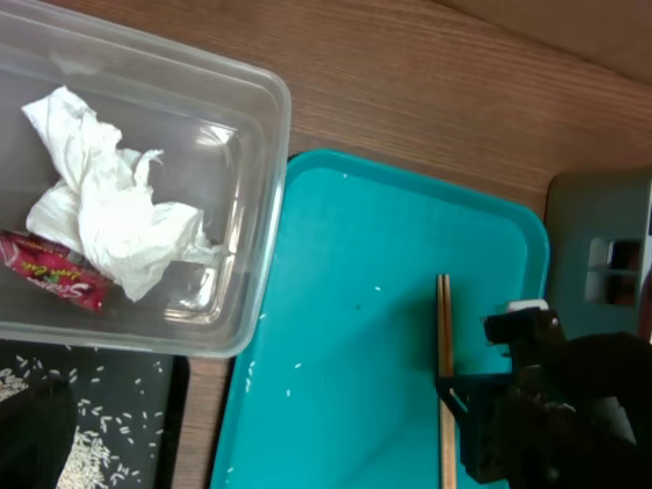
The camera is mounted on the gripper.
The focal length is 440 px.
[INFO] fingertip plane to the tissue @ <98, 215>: 20.9 cm.
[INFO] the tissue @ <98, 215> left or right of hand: Left.
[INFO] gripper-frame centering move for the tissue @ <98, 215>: 13.0 cm to the left; 4.1 cm down.
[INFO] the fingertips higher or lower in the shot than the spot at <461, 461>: Higher.
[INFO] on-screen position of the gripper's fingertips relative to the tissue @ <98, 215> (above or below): Below.
